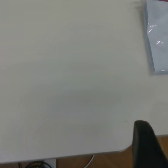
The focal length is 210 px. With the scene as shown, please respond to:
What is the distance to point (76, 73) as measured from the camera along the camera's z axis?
53.3 cm

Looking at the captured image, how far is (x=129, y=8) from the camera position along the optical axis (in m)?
0.620

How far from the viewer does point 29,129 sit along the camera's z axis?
1.557 feet

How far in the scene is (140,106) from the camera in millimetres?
494

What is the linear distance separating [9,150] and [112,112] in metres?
0.235

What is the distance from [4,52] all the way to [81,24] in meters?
0.217

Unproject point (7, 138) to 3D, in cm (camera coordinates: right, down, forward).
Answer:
(-16.3, 11.7, 46.7)

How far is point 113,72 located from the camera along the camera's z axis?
0.533 m

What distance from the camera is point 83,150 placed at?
454 millimetres

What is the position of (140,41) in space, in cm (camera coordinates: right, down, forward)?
(15.0, -11.4, 57.0)

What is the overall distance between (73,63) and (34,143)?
211 millimetres

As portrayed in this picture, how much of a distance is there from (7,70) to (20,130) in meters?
0.156

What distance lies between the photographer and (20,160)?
17.67 inches

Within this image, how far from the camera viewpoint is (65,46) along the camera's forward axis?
56.6 cm

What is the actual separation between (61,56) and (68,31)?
0.082m

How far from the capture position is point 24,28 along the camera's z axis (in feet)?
1.944

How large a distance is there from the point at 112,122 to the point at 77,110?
0.086 m

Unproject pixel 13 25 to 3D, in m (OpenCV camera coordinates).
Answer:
(-0.190, -0.159, 0.597)
